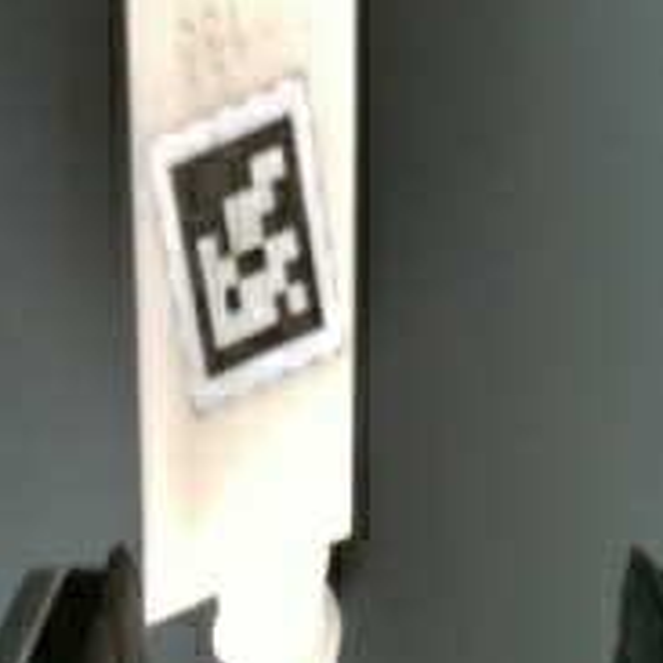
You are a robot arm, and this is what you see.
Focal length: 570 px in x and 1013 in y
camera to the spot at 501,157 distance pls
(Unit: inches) 4.9
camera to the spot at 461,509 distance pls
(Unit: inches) 5.3
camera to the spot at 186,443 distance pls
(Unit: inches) 3.8
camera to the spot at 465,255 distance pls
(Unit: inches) 5.0
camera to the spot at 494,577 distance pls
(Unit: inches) 5.4
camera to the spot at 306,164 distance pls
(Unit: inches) 3.6
